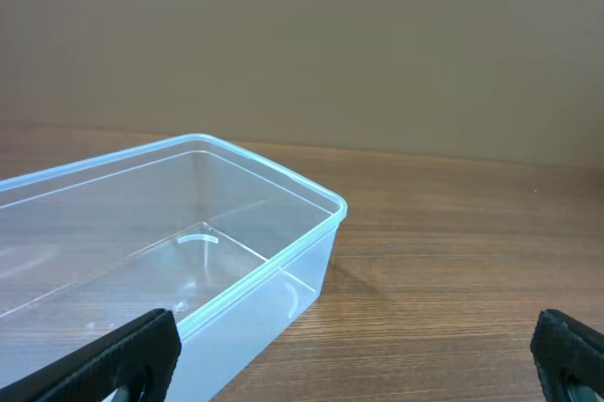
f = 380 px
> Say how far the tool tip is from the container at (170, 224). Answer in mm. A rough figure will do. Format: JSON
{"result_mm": 324}
